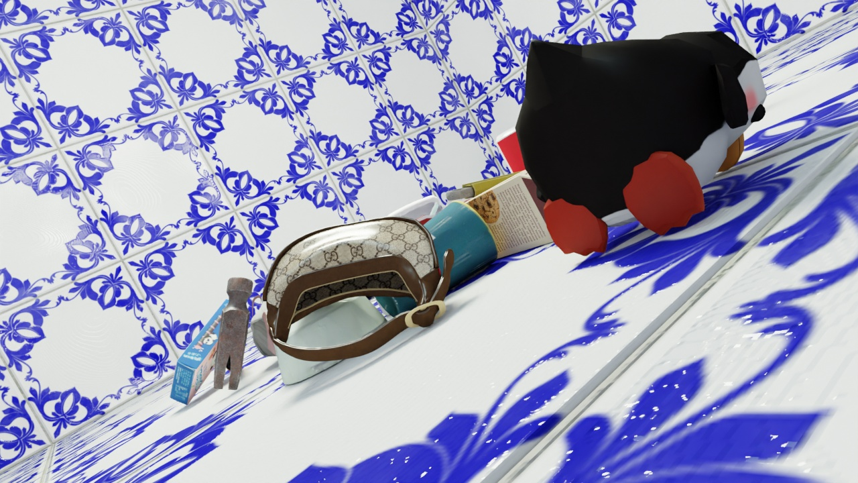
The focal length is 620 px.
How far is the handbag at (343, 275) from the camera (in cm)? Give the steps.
Opposite edges: (263, 290), (448, 290)
Real size ≈ 16.0 cm
Size in the image = 448 − 263 = 185 px
Depth = focal length × real size / size in the image = 620 × 16.0 / 185 = 53.6 cm
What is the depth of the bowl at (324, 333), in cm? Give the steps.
Opposite edges: (278, 365), (377, 308)
Real size ≈ 11.2 cm
Size in the image = √((377 − 278)² + (365 − 308)²) = 114 px
Depth = focal length × real size / size in the image = 620 × 11.2 / 114 = 60.9 cm
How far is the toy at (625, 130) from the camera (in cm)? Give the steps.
Opposite edges: (517, 117), (763, 117)
Real size ≈ 17.1 cm
Size in the image = 763 − 517 = 246 px
Depth = focal length × real size / size in the image = 620 × 17.1 / 246 = 43.1 cm
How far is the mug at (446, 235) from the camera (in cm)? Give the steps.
Opposite edges: (376, 300), (486, 223)
Real size ≈ 13.7 cm
Size in the image = √((486 − 376)² + (300 − 223)²) = 134 px
Depth = focal length × real size / size in the image = 620 × 13.7 / 134 = 63.4 cm
